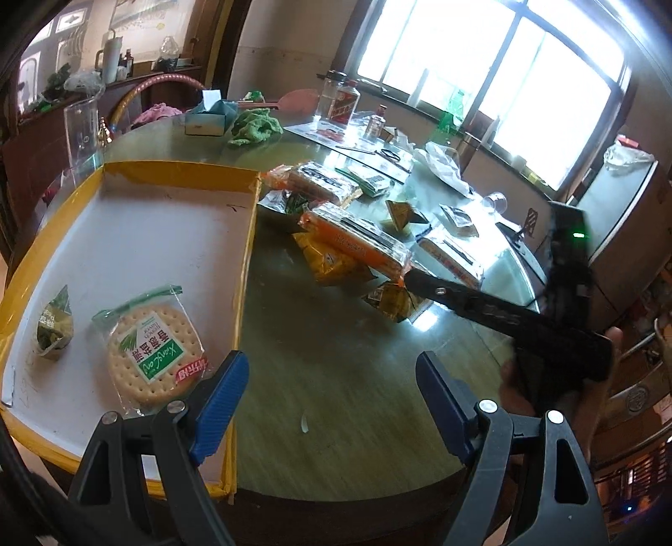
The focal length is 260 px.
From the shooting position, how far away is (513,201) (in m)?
1.307

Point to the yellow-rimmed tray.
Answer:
[248, 235]

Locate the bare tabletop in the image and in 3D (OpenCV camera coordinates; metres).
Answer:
(336,370), at (0.003, 0.080, 0.232)

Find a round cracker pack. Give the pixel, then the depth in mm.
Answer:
(152, 359), 135 mm

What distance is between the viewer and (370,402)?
22.0 cm

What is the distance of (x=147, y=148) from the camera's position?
0.337m

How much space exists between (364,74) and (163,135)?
5.059ft

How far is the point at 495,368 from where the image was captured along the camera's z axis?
0.290 meters

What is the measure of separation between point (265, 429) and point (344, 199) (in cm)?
26.8

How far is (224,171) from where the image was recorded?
0.881 feet

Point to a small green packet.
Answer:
(53, 326)

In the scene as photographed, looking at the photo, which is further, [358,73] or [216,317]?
[358,73]

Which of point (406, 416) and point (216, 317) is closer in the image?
point (216, 317)

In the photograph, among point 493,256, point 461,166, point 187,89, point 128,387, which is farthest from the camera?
point 187,89

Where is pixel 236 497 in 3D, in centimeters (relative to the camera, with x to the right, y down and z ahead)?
(-7.0, 15.4, 13.0)

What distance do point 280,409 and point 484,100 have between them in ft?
5.978

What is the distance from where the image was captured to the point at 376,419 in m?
0.210

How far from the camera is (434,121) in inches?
49.88

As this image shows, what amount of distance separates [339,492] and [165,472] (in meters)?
0.171

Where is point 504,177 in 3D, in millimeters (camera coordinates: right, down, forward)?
(1064, -666, 1254)

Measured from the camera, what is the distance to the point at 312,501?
0.485 feet
